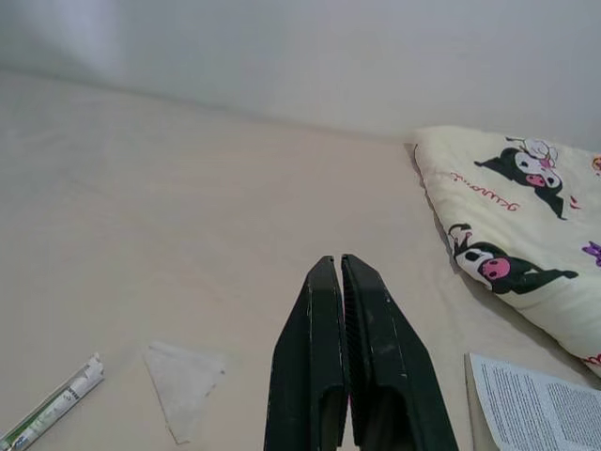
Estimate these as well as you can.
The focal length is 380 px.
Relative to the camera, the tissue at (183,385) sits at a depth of 44.1 cm.
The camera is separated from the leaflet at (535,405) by 47.8 cm.
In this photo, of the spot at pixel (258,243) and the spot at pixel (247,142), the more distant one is the spot at pixel (247,142).
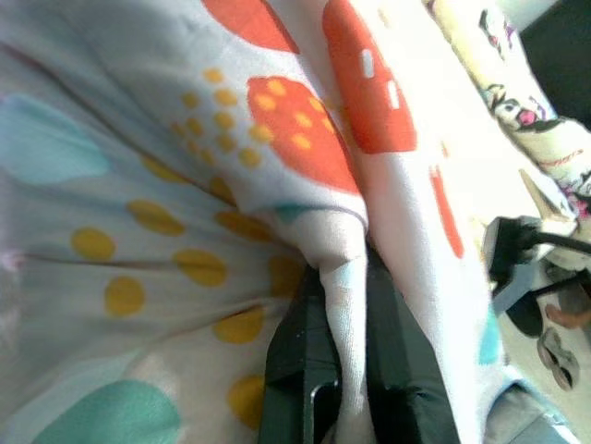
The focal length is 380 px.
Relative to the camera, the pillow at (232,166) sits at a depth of 8.9 cm.
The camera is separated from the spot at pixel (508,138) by 102.4 cm.
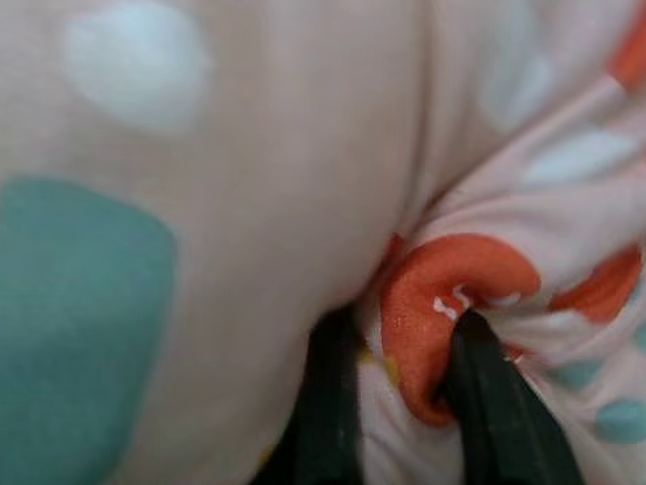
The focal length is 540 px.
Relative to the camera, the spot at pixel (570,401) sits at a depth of 9.6 cm.
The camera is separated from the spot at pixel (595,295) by 8.7 cm.
